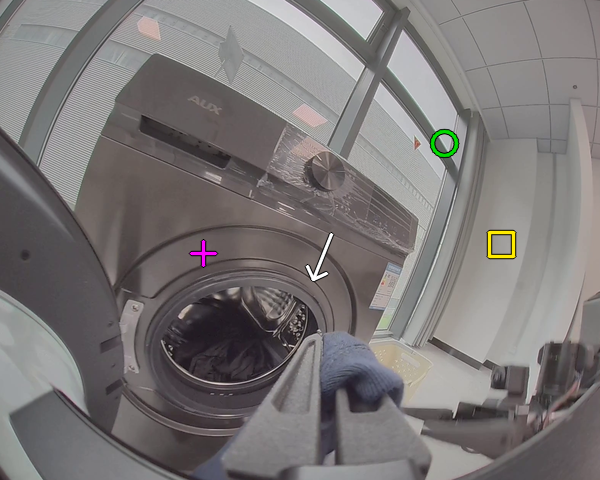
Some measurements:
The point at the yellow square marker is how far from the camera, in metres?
1.58 metres
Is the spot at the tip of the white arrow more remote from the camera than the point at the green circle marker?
No
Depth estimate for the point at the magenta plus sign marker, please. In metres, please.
0.25 metres
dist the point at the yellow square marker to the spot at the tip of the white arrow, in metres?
2.56 metres
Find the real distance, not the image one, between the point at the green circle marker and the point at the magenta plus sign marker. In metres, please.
2.50 metres
